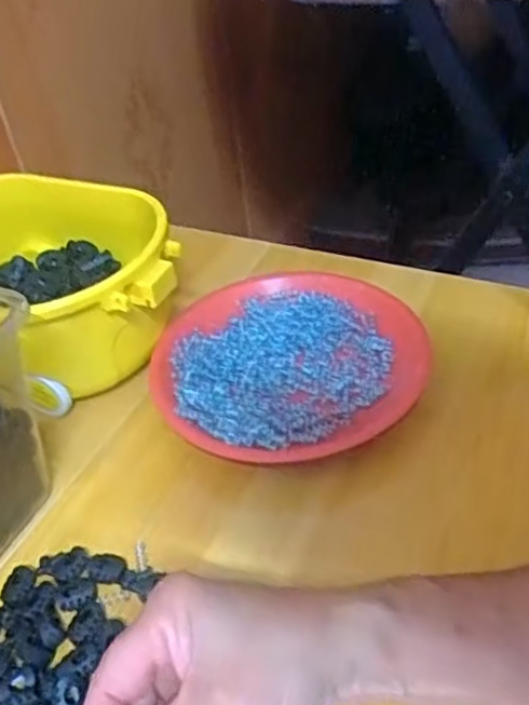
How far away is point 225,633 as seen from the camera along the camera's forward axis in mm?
272

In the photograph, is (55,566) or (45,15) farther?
(45,15)

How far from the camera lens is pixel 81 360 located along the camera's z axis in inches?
19.06

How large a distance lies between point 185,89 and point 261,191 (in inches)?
9.58

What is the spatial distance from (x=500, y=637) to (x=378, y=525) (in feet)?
0.50

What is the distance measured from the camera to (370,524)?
447mm

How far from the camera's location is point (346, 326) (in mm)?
534

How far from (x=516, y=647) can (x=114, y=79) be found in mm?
808

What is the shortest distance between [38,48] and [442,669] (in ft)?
2.62

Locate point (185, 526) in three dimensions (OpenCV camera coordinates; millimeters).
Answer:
(-48, 105, 430)

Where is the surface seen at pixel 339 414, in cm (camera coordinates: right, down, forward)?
(5.1, 4.1, 47.4)

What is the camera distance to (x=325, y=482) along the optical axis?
0.46m

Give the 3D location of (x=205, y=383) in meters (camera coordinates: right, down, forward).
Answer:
(-0.042, 0.022, 0.494)

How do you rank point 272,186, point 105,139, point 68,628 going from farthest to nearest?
point 272,186
point 105,139
point 68,628

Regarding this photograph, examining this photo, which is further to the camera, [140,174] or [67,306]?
[140,174]

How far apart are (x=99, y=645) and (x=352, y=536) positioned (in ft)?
0.53

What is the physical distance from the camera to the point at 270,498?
450mm

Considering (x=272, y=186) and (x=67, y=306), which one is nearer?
(x=67, y=306)

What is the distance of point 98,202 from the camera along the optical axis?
554 millimetres

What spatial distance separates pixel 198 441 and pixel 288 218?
85.1 cm

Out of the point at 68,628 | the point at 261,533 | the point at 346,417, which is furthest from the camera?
the point at 346,417

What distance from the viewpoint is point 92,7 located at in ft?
2.79

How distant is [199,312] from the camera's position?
55.2 centimetres
